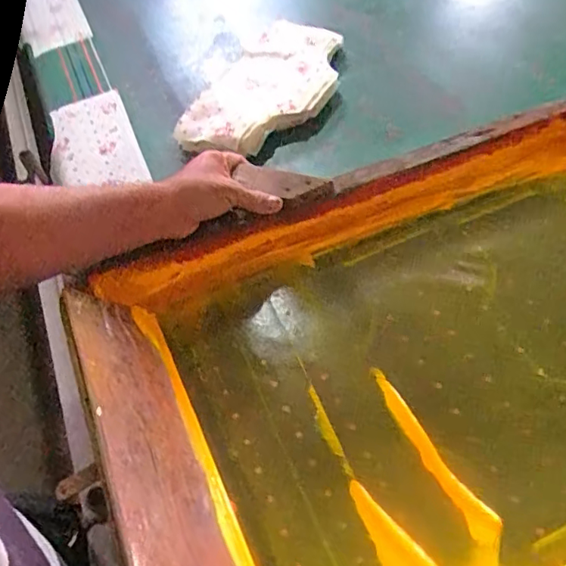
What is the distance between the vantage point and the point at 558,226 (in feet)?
2.129

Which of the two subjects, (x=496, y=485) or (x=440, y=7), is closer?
(x=496, y=485)

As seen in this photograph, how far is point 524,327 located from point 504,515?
0.642 ft

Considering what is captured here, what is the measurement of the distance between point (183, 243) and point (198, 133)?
273 millimetres

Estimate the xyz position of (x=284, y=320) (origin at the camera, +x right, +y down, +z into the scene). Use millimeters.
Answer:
(1, 42, 607)

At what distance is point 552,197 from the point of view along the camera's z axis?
2.189 ft

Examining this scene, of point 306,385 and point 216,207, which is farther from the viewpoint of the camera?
point 216,207

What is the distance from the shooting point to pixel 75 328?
49.1cm

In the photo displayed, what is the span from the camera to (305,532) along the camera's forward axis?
453 millimetres

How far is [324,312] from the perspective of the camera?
23.83 inches

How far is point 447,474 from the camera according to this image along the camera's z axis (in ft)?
1.556

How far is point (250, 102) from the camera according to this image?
0.882 metres

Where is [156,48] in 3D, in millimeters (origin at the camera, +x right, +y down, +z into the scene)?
(-260, -480, 1099)

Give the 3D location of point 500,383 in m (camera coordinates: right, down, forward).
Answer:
(0.214, 0.099, 0.527)

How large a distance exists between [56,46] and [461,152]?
86.4 centimetres

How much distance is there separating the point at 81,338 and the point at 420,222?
41.7 cm

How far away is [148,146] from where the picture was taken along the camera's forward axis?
0.870 m

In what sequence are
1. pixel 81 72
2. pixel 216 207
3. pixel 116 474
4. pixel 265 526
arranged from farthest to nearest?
pixel 81 72 > pixel 216 207 > pixel 265 526 > pixel 116 474

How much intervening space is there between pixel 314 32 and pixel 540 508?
0.837 metres

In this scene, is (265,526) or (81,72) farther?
(81,72)

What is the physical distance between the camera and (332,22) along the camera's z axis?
1193 millimetres

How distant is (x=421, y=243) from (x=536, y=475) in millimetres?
285

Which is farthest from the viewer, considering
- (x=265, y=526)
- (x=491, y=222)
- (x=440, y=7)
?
(x=440, y=7)
